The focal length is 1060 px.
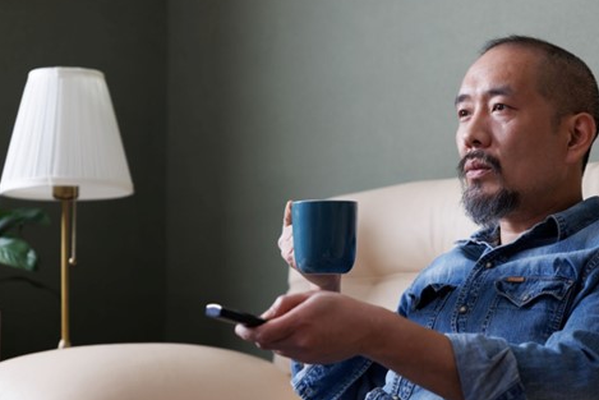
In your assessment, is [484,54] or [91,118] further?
[91,118]

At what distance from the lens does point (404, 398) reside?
138cm

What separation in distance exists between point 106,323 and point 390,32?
54.8 inches

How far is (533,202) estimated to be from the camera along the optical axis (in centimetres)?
149

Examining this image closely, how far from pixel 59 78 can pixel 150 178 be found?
85 centimetres

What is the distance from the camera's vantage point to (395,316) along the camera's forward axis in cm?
113

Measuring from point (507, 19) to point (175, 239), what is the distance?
1.55 m

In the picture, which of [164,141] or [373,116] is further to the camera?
[164,141]

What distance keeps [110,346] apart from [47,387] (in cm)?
20

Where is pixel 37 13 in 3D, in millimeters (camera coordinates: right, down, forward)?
(-788, -561, 3225)

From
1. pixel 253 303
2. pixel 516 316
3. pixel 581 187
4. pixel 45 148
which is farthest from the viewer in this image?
pixel 253 303

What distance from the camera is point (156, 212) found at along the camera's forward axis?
11.2 ft

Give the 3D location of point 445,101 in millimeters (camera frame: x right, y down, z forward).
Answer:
(321, -217, 2335)

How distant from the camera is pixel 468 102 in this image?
5.06 feet

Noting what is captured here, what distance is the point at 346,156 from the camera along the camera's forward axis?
2645 mm

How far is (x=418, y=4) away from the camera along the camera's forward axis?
244 cm

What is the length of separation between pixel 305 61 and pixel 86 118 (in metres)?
0.60

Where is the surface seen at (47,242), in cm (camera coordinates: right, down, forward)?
(-75, 13, 320)

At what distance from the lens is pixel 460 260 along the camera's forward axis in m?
1.51

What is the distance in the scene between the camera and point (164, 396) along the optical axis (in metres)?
1.85

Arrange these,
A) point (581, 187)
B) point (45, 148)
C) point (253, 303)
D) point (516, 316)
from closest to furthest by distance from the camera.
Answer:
point (516, 316)
point (581, 187)
point (45, 148)
point (253, 303)

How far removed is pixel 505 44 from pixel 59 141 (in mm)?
1330

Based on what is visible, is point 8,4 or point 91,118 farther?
point 8,4
